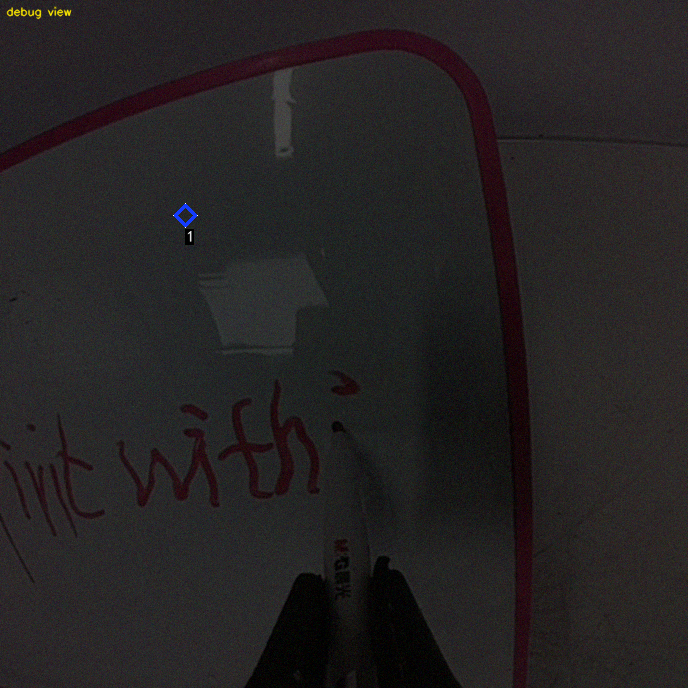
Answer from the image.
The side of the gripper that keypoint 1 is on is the left.
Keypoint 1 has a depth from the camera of 129 mm.
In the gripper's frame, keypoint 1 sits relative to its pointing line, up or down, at 62 mm up.
